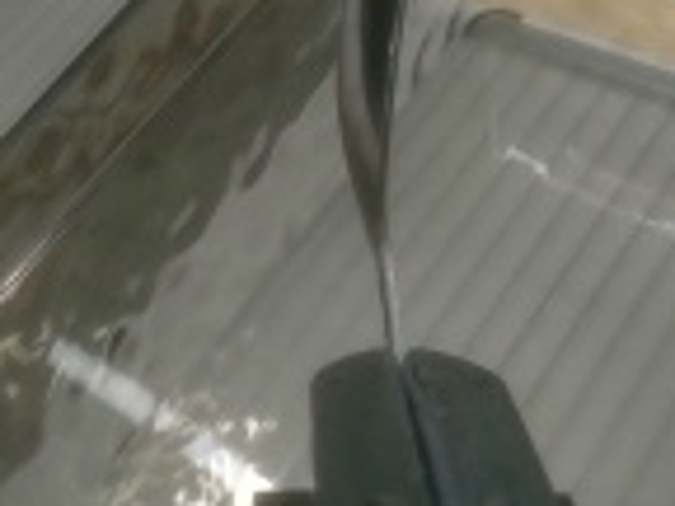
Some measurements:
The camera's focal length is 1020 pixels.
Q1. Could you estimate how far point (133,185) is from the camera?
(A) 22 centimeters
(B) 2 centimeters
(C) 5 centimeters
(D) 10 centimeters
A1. (A)

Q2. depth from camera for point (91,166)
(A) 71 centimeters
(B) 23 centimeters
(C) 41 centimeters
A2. (B)

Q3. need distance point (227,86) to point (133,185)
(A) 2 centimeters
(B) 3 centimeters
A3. (B)

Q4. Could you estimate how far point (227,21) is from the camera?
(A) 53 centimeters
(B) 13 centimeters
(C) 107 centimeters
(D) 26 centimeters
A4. (D)

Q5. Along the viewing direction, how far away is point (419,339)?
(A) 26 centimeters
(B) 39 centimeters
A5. (A)

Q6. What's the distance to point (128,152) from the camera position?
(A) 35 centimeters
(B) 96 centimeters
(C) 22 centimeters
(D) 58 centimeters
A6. (C)

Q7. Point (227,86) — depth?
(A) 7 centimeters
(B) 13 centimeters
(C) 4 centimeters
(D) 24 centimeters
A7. (D)

